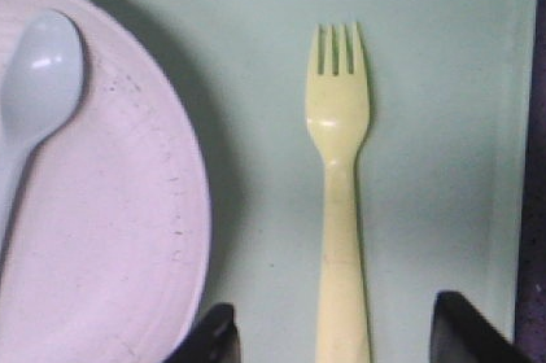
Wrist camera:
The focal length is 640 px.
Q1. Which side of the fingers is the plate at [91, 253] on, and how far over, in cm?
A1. Centering the tool tip on the plate at [91, 253] calls for a sideways translation of 10.2 cm left.

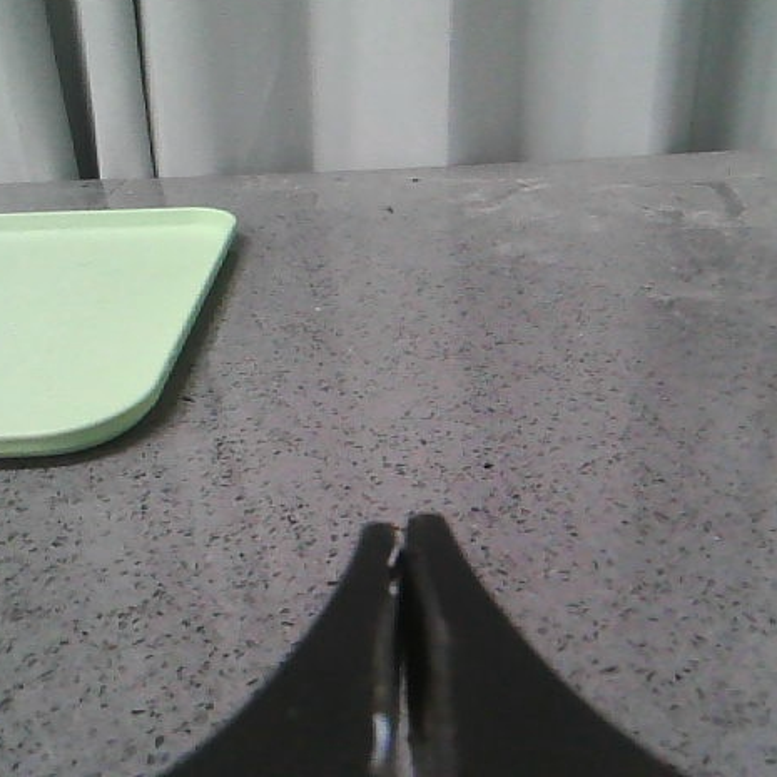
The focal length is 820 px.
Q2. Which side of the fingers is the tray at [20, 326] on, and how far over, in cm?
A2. Centering the tool tip on the tray at [20, 326] calls for a sideways translation of 18.3 cm left.

